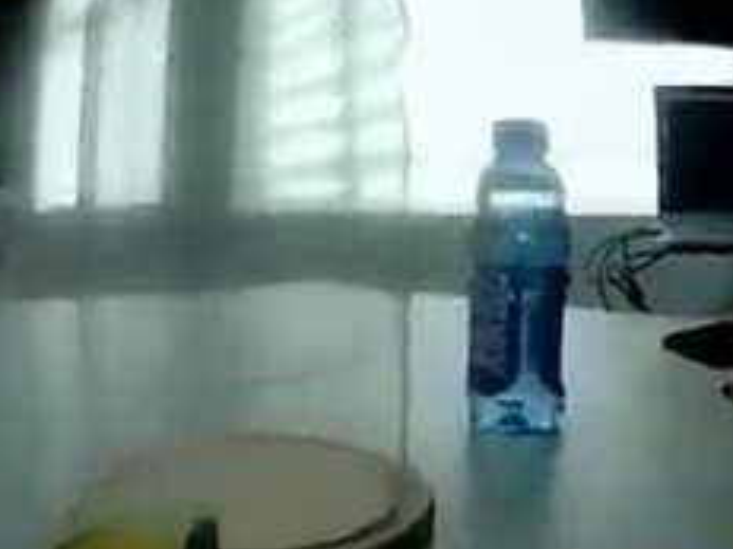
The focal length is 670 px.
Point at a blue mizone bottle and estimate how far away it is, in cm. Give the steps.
Pixel: (521, 204)
Edges: (475, 275), (566, 279)
Apparent size = sqrt((566 - 475)^2 + (279 - 275)^2) = 91 px
Actual size ≈ 6.3 cm
Depth = focal length * actual size / apparent size = 670 * 6.3 / 91 = 46.4 cm
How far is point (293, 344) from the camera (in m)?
0.290
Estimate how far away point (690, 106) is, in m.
1.079
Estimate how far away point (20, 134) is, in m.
3.916
